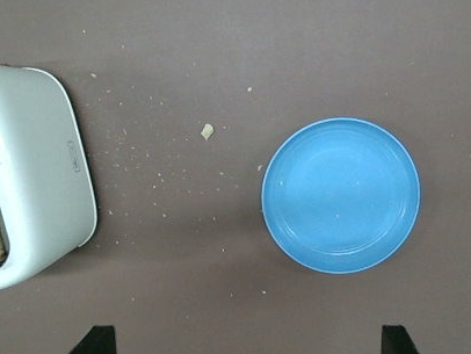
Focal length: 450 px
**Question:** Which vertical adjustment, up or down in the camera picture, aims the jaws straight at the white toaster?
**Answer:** up

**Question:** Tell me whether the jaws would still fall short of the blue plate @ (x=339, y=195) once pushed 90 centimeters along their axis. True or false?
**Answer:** false

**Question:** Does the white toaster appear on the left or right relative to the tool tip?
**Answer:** left

